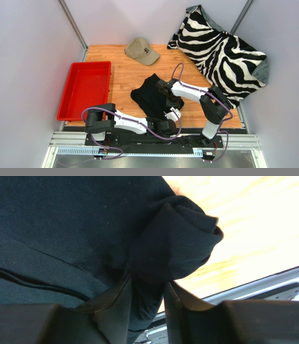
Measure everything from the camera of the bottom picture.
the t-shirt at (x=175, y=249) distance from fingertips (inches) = 1.8
